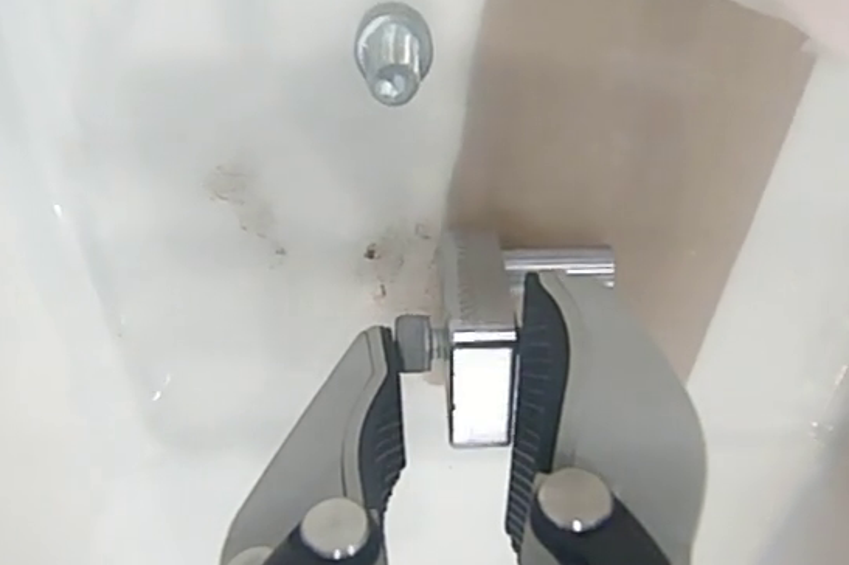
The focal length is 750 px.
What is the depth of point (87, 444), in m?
0.172
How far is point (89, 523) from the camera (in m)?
0.188
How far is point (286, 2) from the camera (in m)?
0.119
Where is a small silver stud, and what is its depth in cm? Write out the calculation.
Pixel: (391, 50)
Endpoints: (373, 7), (416, 93)
Size in the image = sqrt((416 - 373)**2 + (93 - 7)**2) = 96 px
Real size ~ 1.6 cm
Distance = focal length * real size / size in the image = 750 * 1.6 / 96 = 12.5 cm
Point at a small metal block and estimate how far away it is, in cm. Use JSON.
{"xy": [481, 395], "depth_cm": 12.5}
